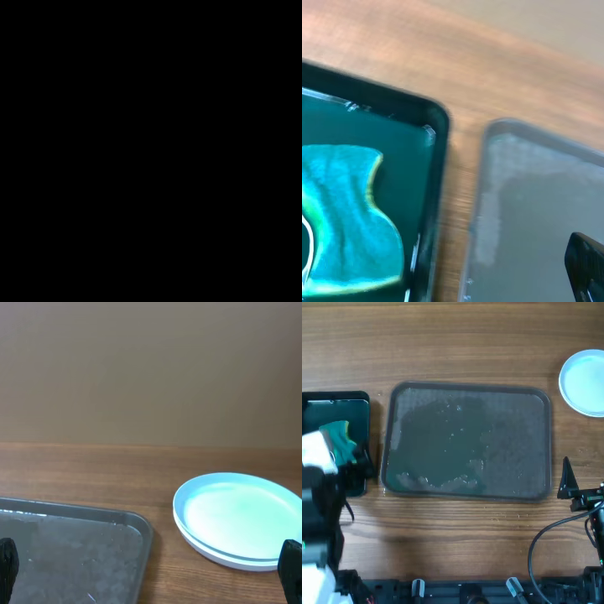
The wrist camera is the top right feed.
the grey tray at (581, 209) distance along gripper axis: 7 in
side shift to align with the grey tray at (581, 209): 7 in right
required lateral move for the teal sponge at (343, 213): Left
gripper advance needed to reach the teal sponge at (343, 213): 4 in
